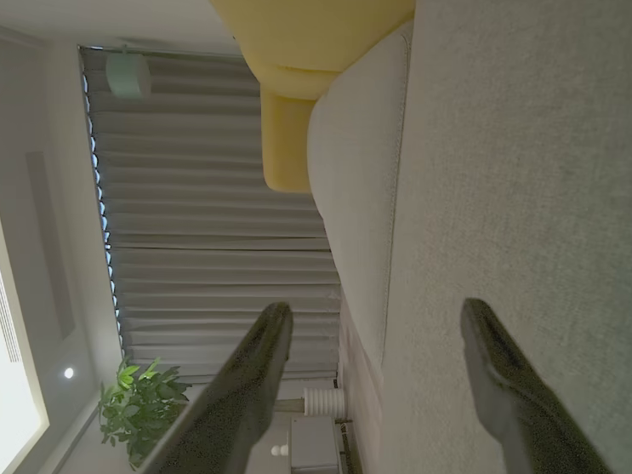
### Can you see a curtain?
yep

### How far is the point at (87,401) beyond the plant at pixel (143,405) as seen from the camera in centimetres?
75 cm

